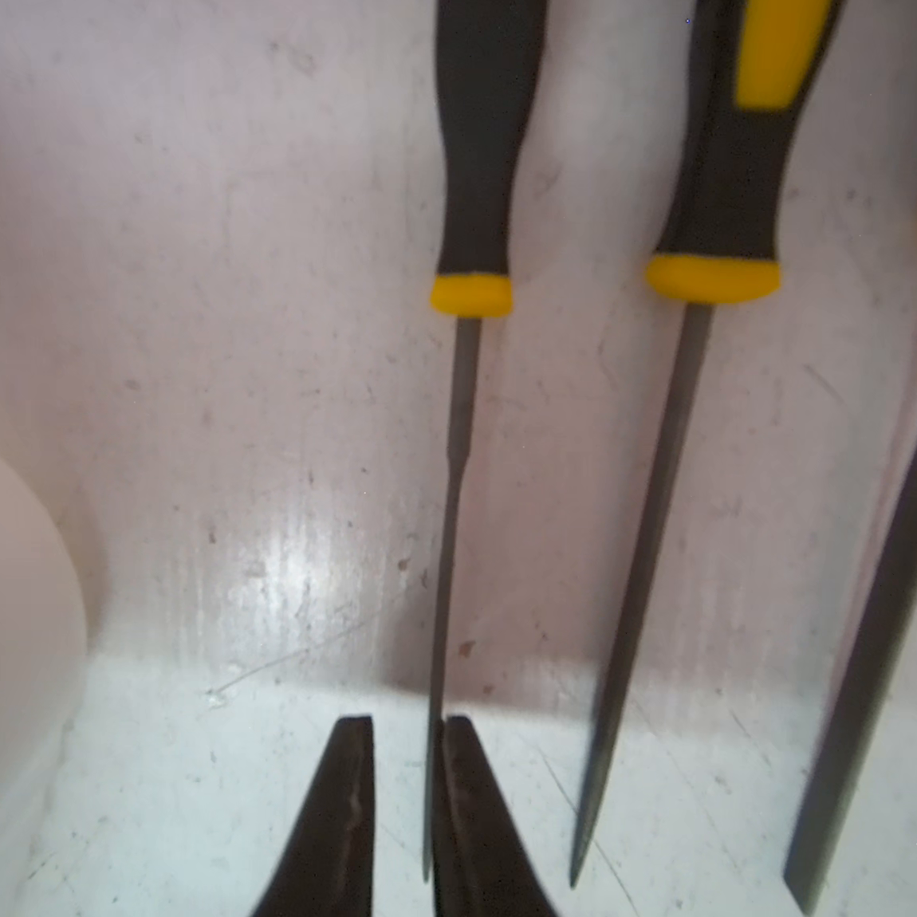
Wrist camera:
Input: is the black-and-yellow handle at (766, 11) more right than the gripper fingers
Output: yep
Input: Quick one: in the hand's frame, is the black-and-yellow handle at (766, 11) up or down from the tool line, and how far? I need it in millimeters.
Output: up 103 mm
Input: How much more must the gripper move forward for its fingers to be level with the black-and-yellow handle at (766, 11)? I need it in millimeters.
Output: 19 mm
